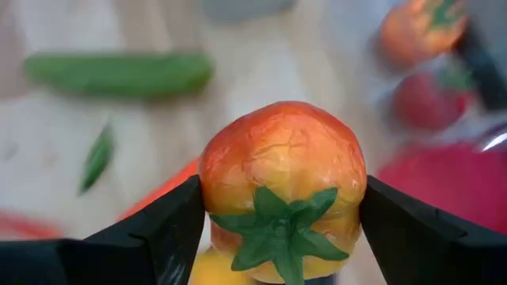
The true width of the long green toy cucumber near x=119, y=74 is 43 mm.
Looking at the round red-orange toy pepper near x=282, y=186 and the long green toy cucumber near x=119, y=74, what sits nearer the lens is the round red-orange toy pepper.
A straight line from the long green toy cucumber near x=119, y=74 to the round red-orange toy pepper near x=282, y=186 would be 208 mm long.
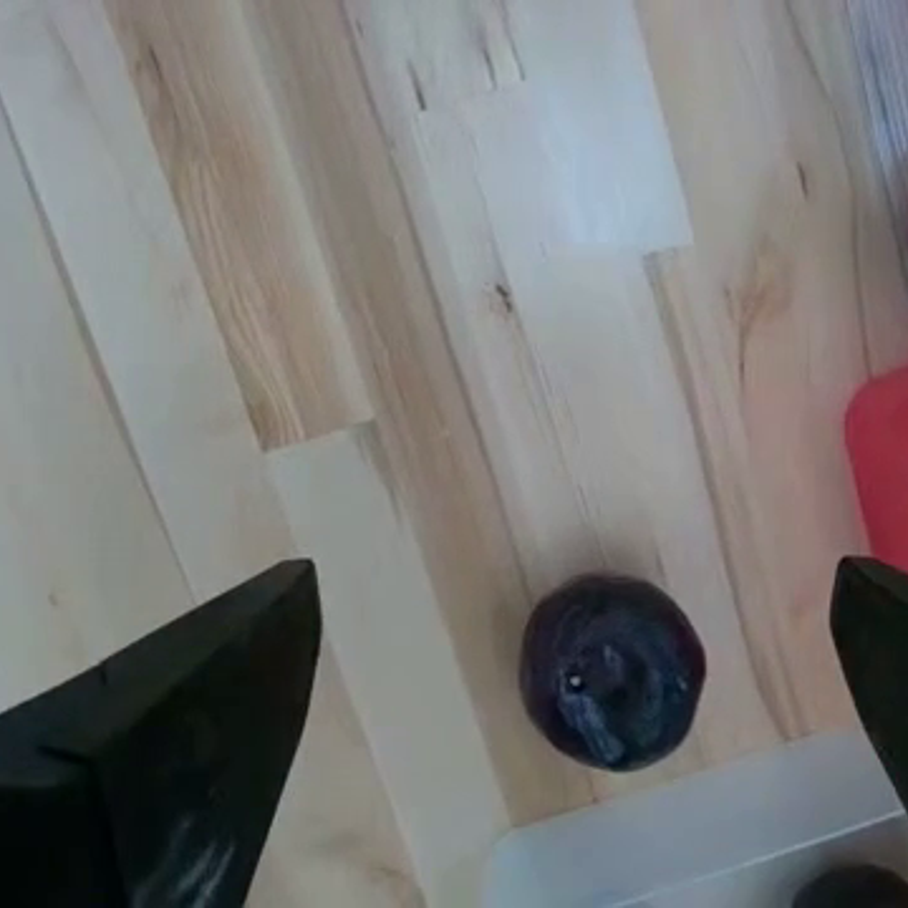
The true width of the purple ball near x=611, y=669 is 63 mm.
